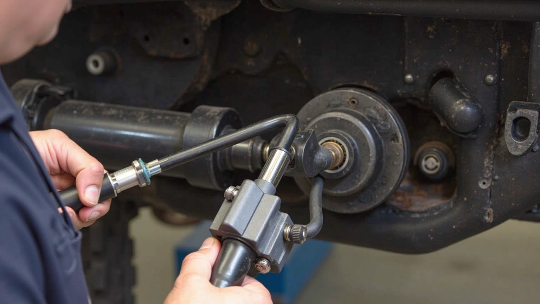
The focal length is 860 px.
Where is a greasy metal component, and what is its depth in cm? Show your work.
Location: (141, 132)
Opposite edges: (20, 103), (260, 160)
Size in pixels = sqrt((260 - 20)^2 + (160 - 103)^2) = 247 px
Real size: about 33.9 cm
Depth = focal length * real size / size in pixels = 860 * 33.9 / 247 = 118.0 cm
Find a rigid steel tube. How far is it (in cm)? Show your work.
Location: (236, 139)
Opposite edges: (160, 162), (298, 121)
Size in pixels = sqrt((298 - 160)^2 + (162 - 121)^2) = 144 px
Real size: about 16.6 cm
Depth = focal length * real size / size in pixels = 860 * 16.6 / 144 = 99.1 cm
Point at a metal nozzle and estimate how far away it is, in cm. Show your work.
Location: (231, 264)
Opposite edges: (218, 286), (243, 243)
Size in pixels = sqrt((243 - 218)^2 + (286 - 243)^2) = 50 px
Real size: about 5.1 cm
Depth = focal length * real size / size in pixels = 860 * 5.1 / 50 = 87.7 cm
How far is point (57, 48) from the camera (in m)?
1.343
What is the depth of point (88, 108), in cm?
122.3
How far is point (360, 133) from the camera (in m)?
1.087
